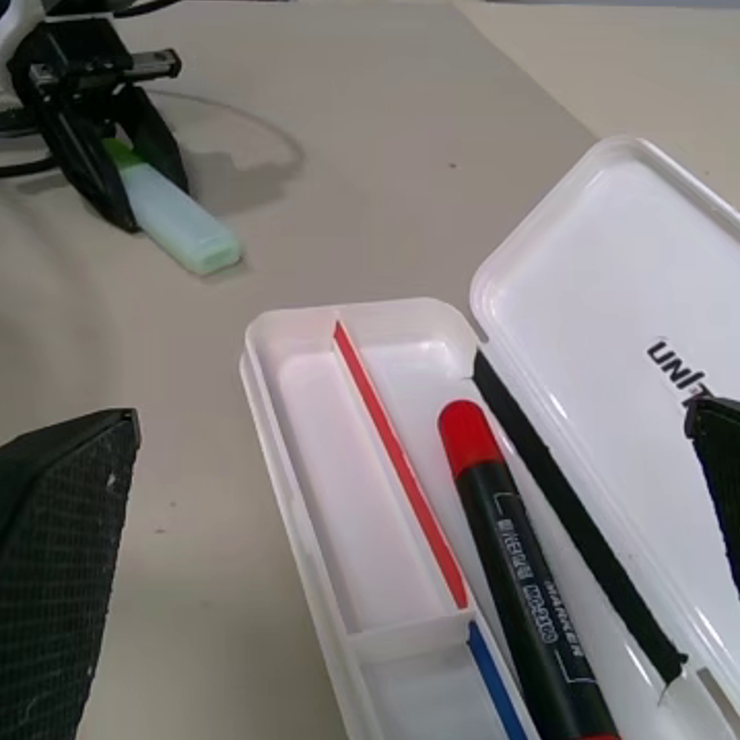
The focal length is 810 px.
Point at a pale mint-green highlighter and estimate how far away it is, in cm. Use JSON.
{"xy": [178, 223], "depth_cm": 36.4}
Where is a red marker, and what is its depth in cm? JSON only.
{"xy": [561, 693], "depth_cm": 20.5}
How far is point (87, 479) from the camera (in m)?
0.083
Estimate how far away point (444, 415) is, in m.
0.288
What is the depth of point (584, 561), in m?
0.255
